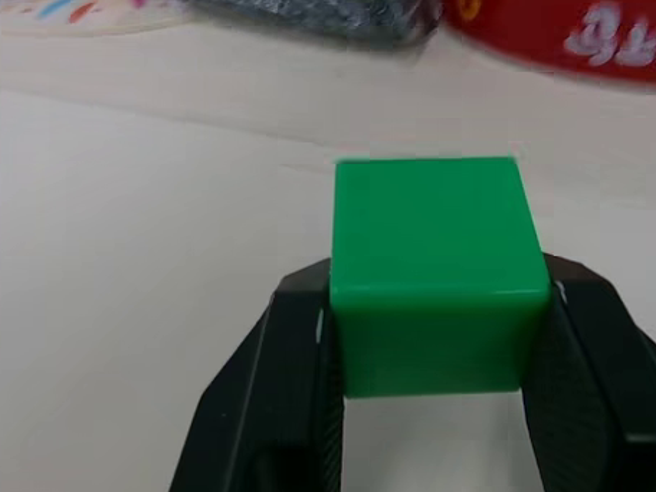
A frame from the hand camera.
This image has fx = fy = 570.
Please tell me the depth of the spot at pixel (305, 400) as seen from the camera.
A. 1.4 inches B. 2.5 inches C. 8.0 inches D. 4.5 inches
B
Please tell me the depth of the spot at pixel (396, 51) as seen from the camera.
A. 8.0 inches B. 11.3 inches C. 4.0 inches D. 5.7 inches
B
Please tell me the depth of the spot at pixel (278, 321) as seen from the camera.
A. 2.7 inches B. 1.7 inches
A
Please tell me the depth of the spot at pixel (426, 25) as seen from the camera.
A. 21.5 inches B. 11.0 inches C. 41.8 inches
B
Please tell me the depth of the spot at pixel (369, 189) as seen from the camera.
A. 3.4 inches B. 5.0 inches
A
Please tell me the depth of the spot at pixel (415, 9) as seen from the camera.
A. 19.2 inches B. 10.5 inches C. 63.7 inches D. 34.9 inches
B
